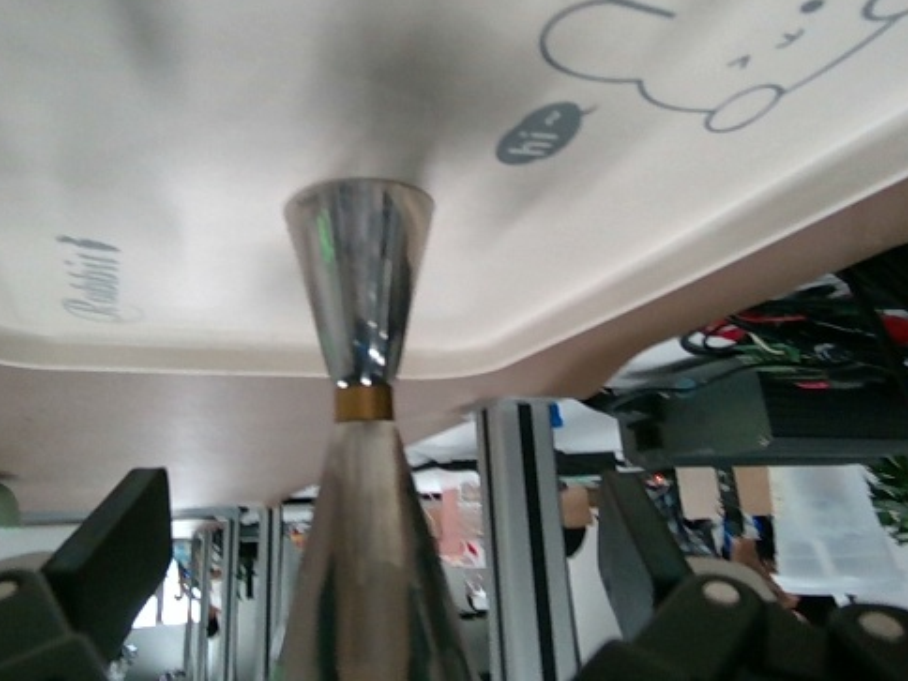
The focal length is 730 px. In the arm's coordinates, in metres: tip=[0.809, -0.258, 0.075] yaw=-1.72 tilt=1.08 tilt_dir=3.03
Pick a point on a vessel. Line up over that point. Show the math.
Vessel: pixel (357, 250)
Spot straight below the gripper: (378, 395)
Error right in the picture ~ -0.003 m
Error up in the picture ~ 0.008 m
Picture right, in the arm's axes = (cos(yaw), sin(yaw)) = (cos(-1.72), sin(-1.72)) = (-0.149, -0.989)
Picture up, in the arm's axes = (-sin(yaw), cos(yaw)) = (0.989, -0.149)
Move = error right * picture right + error up * picture up = -0.003 * (-0.149, -0.989) + 0.008 * (0.989, -0.149) = (0.008, 0.002) m
New position = tip + move = (0.809, -0.258) + (0.008, 0.002) = (0.817, -0.256) m
Length of the move = sqrt(0.008**2 + 0.002**2) = 0.008 m
Lined up before the move (within 0.02 m)? 0.008 < 0.02, so yes
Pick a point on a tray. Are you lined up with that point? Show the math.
Tray: pixel (197, 4)
Spot straight below the gripper: (378, 395)
Error right in the picture ~ -0.021 m
Error up in the picture ~ 0.082 m
Picture right, in the arm's axes = (cos(yaw), sin(yaw)) = (cos(-1.72), sin(-1.72)) = (-0.149, -0.989)
Picture up, in the arm's axes = (-sin(yaw), cos(yaw)) = (0.989, -0.149)
Move = error right * picture right + error up * picture up = -0.021 * (-0.149, -0.989) + 0.082 * (0.989, -0.149) = (0.084, 0.009) m
New position = tip + move = (0.809, -0.258) + (0.084, 0.009) = (0.893, -0.249) m
Length of the move = sqrt(0.084**2 + 0.009**2) = 0.084 m
Lined up (within 0.02 m)? 0.084 >= 0.02, so no
